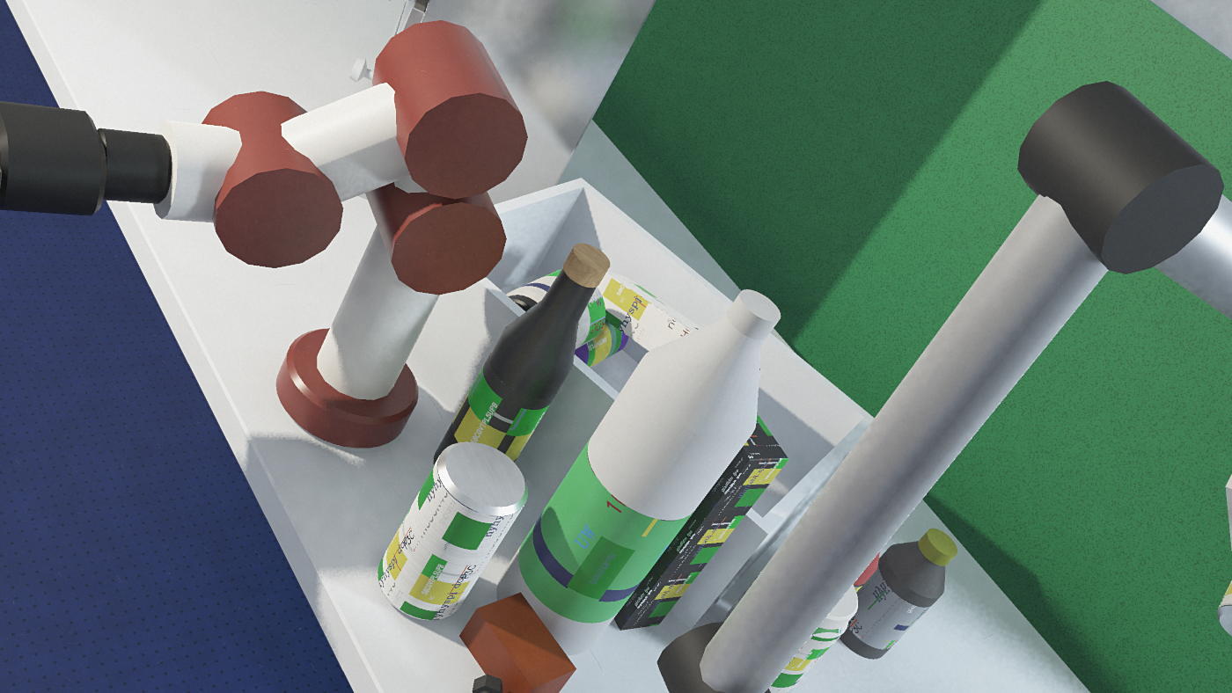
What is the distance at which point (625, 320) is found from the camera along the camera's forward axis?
109.7 centimetres

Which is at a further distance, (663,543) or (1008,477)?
(1008,477)

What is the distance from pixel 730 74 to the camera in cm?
156.0

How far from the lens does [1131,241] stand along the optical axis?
1.677 feet

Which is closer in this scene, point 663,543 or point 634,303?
point 663,543

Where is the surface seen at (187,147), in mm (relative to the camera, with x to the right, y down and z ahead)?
(-273, -127, 764)

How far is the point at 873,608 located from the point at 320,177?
22.93 inches

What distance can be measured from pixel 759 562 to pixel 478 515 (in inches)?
14.86

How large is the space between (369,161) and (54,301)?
5.020 feet

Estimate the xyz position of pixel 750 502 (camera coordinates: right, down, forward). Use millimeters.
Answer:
(98, 114, 874)

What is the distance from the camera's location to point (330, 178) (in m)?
0.798

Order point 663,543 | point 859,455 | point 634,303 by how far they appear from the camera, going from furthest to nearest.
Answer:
point 634,303 → point 663,543 → point 859,455

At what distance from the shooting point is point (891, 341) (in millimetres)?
1405

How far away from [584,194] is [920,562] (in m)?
0.481

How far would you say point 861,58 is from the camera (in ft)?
4.642

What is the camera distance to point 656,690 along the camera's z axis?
2.960 ft

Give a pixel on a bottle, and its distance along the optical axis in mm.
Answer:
(529,361), 889 mm

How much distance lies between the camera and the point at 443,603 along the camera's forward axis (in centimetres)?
83.6
